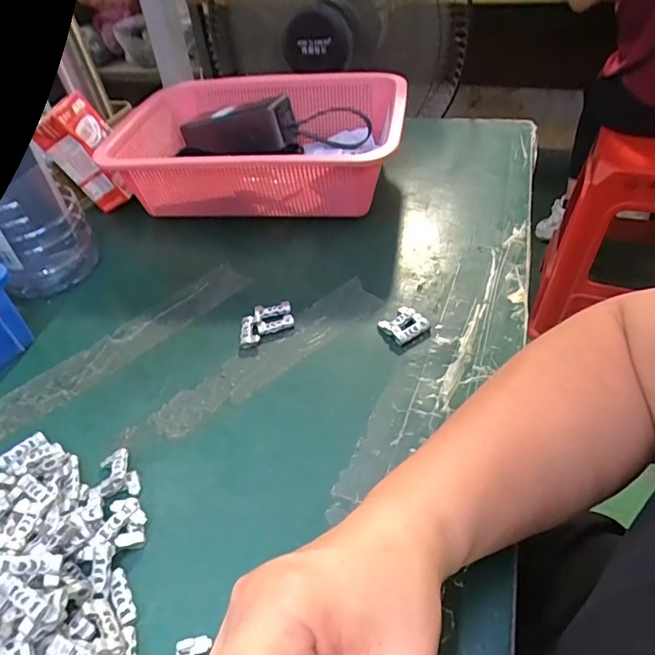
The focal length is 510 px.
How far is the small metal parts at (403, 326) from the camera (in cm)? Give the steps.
Opposite edges: (386, 337), (422, 315)
Physical size: about 3.3 cm
Size in pixels = sqrt((422 - 386)^2 + (337 - 315)^2) = 42 px
Depth = focal length * physical size / size in pixels = 510 * 3.3 / 42 = 40.1 cm
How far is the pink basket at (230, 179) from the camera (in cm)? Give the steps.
Opposite edges: (100, 143), (399, 143)
Physical size: about 32.5 cm
Size in pixels = 399 - 100 = 299 px
Depth = focal length * physical size / size in pixels = 510 * 32.5 / 299 = 55.4 cm
